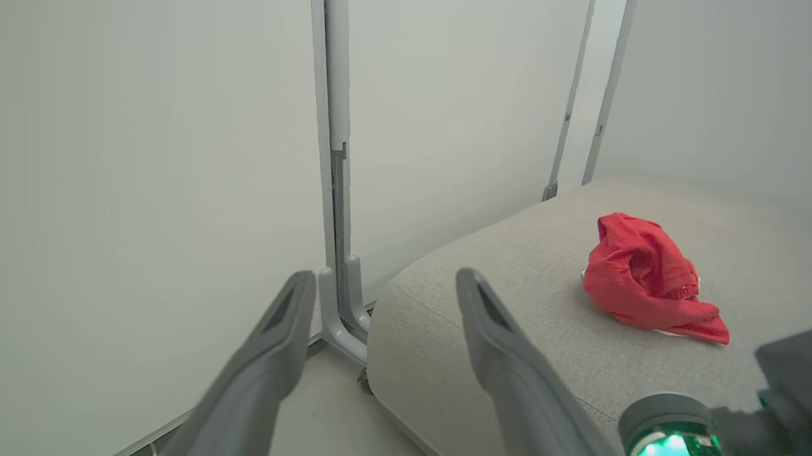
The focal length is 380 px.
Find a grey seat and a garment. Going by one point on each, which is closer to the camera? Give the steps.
Grey seat: at (749, 247), depth ≈ 67.6 cm
Garment: at (639, 275), depth ≈ 43.7 cm
Compare the depths: 43.7 < 67.6
Closer: garment
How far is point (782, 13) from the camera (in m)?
0.904
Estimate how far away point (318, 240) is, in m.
0.782
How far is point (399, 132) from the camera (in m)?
0.846
